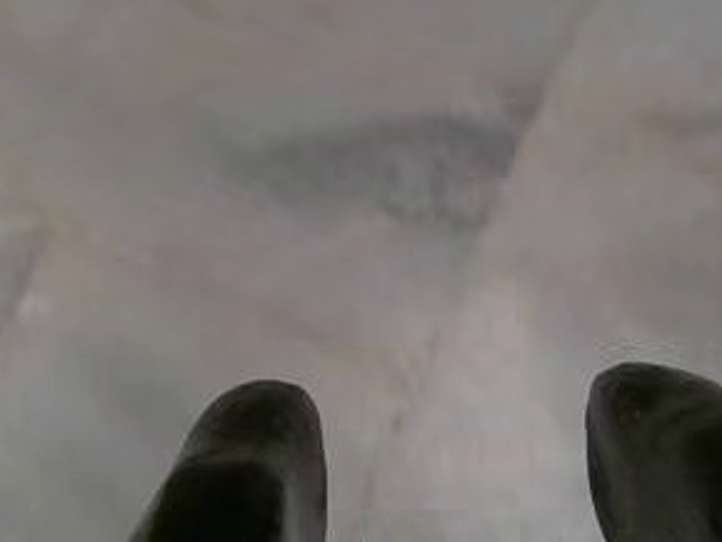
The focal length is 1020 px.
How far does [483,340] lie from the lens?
66.8 centimetres

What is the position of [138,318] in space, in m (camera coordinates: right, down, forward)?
(-0.150, 0.033, 0.682)

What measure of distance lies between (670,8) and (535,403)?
0.29 metres

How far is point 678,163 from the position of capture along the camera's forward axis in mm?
687

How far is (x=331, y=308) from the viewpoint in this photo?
2.222 ft

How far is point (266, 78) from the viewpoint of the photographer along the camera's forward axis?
715mm

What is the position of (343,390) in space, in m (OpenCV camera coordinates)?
(-0.011, 0.080, 0.665)

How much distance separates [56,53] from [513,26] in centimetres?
32.7

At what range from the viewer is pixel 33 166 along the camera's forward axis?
0.71m

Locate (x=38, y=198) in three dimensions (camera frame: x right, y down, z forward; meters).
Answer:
(-0.225, -0.050, 0.705)

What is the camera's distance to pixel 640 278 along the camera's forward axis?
2.203 feet

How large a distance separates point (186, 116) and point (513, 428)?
0.31m

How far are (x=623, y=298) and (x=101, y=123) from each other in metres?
0.38

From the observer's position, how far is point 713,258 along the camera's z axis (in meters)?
0.67

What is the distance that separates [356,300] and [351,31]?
0.641 feet

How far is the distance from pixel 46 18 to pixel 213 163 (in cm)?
17.0

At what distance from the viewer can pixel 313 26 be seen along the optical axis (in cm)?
72.4

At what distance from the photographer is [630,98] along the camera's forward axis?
0.70 meters
